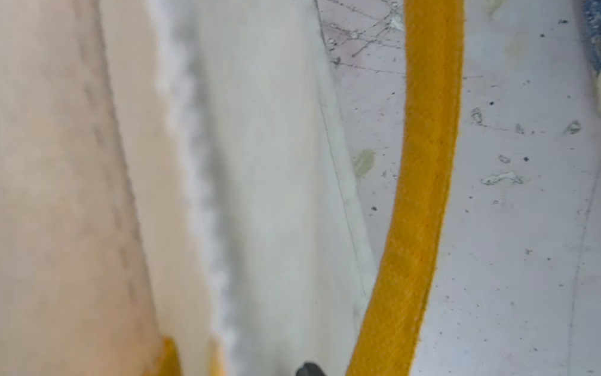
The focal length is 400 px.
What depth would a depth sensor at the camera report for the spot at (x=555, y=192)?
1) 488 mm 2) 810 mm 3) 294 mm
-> 3) 294 mm
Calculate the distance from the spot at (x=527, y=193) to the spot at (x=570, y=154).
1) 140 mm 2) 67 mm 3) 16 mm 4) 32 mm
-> 4) 32 mm
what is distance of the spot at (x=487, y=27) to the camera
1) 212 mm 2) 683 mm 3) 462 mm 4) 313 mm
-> 4) 313 mm
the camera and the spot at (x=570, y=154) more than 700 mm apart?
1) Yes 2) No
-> 2) No
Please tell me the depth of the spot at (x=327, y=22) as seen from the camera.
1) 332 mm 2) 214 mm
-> 1) 332 mm
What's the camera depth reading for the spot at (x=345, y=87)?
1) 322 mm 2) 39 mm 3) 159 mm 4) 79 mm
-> 1) 322 mm
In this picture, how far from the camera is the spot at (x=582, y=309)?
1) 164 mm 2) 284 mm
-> 2) 284 mm
